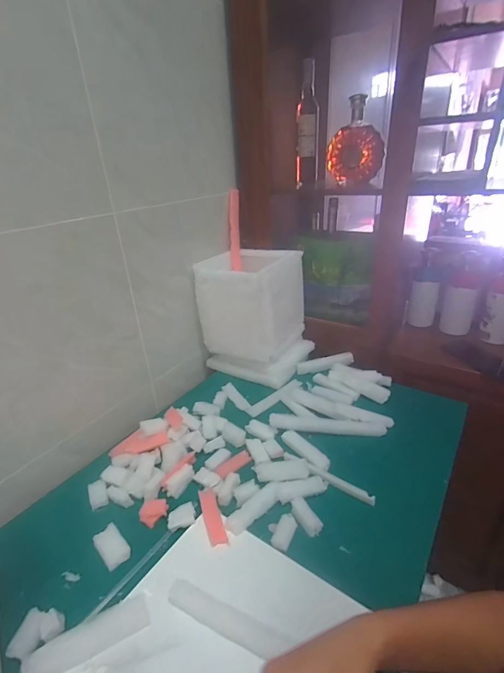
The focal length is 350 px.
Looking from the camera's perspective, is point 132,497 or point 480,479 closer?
point 132,497

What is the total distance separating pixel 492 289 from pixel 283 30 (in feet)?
2.872

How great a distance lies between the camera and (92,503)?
611 millimetres

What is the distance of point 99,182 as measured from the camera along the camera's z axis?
660 millimetres

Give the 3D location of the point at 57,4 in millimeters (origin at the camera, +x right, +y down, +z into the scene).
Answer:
(-299, -511, 542)

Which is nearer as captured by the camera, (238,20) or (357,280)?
(238,20)

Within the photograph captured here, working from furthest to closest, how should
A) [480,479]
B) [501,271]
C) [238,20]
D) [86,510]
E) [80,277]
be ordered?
[480,479] > [501,271] > [238,20] > [80,277] > [86,510]

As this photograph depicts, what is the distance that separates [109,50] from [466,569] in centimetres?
160.5

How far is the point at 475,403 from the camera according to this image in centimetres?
88.9

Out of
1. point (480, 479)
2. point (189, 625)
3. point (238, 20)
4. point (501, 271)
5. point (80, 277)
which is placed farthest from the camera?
point (480, 479)

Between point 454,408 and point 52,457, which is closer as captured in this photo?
point 52,457

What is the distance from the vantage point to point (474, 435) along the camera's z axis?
0.935 m

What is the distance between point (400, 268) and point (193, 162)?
24.90 inches

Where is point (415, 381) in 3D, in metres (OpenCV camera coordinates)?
(0.450, 0.124, 0.967)

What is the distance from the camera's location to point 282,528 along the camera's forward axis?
552 mm

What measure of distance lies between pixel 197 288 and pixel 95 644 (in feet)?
2.257

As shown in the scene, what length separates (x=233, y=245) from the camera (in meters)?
0.989

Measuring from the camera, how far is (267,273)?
0.814 m

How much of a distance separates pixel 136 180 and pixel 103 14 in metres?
0.258

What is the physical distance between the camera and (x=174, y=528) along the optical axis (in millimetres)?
558

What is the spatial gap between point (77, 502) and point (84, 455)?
14.5 cm

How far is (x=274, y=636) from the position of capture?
0.422 m

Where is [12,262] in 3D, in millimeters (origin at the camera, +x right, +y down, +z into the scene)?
(-390, -120, 573)
